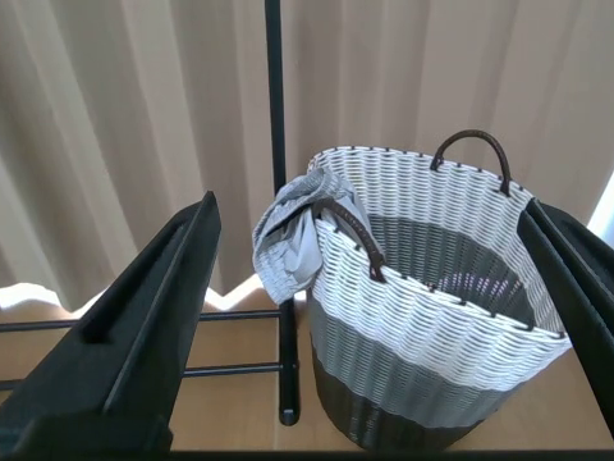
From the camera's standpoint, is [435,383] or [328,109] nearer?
[435,383]

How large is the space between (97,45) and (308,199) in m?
0.513

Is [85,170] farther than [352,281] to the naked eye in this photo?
Yes

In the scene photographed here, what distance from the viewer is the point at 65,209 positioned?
3.145 feet

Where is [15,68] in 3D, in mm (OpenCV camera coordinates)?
(-525, -294, 789)

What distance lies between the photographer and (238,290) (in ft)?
3.727

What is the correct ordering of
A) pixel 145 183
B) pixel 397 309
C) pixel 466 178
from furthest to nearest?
pixel 145 183 → pixel 466 178 → pixel 397 309

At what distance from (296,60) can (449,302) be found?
55.8 cm

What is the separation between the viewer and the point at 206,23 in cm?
74.3

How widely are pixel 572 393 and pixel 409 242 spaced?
508mm

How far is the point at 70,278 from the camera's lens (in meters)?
1.028

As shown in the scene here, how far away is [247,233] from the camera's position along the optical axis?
41.04 inches

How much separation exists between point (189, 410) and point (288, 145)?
1.935 ft

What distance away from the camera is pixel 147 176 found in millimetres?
936

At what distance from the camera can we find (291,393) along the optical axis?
0.871 m

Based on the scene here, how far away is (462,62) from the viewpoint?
0.788 m

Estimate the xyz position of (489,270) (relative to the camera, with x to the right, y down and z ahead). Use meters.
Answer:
(0.350, 0.077, 0.763)

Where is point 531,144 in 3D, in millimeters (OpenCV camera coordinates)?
(521, -200, 911)

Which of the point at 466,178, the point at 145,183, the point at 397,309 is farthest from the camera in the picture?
the point at 145,183

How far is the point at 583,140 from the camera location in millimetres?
913

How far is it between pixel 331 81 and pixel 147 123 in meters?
0.381

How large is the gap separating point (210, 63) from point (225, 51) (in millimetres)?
36

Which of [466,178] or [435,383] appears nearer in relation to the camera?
[435,383]
